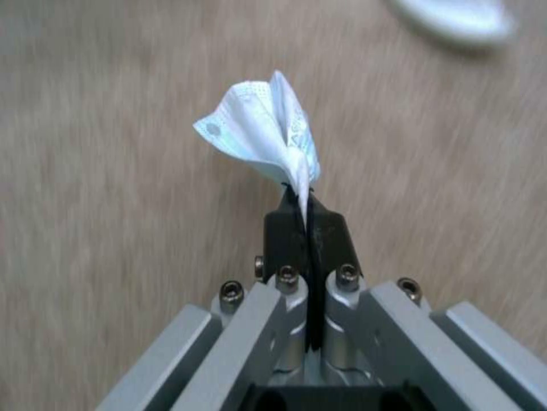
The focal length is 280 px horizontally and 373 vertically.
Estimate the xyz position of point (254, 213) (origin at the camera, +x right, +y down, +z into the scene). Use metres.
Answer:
(-0.012, 0.004, 0.179)

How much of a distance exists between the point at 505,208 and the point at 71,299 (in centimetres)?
29.0

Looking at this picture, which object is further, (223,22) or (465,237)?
(223,22)

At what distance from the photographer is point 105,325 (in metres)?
0.136

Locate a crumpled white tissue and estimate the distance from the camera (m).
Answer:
[265,128], 0.138 m

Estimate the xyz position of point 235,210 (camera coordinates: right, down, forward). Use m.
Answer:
(-0.025, 0.003, 0.178)

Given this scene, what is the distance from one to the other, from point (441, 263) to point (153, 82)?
0.238 meters

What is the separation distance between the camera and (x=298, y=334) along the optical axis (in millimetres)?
90

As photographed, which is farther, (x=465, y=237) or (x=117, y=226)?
(x=465, y=237)

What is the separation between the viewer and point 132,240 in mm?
159

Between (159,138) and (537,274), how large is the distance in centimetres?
26.6

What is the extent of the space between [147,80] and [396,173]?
0.209 meters

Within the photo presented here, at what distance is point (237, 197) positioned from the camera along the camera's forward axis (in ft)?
0.600

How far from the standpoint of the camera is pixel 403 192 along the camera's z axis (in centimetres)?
20.4

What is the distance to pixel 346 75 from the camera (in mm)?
272

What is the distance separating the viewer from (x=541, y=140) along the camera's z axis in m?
0.257

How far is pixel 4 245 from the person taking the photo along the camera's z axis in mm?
148

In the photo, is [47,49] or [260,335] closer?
[260,335]
